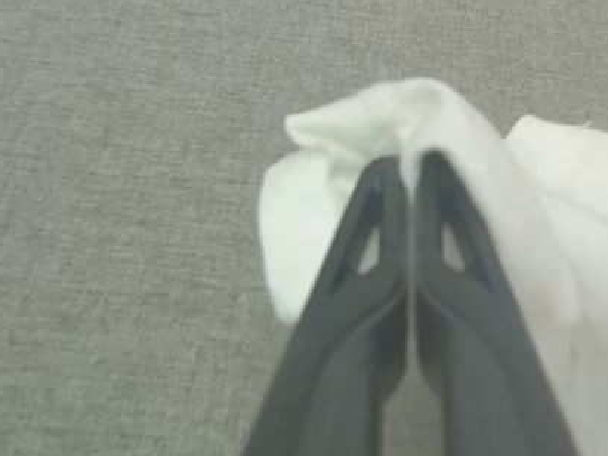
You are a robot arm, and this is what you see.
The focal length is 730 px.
> How far away does the spot at (x=243, y=88) sit from the point where this was shot, in inches? Return JSON.
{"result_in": 8.3}
> What's the range from the camera to the spot at (x=382, y=133), in inches? Return JSON.
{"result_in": 4.0}
> Which one is farther, camera-wise: the spot at (x=40, y=299) or the spot at (x=281, y=70)? Return JSON.
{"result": "spot at (x=281, y=70)"}
> what depth is the spot at (x=96, y=173) at
I need it in inches. Return JSON.
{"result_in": 7.5}
> Measure how far the spot at (x=96, y=173) and the spot at (x=243, y=88) are from each other. I need it in inches. Return JSON.
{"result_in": 1.8}
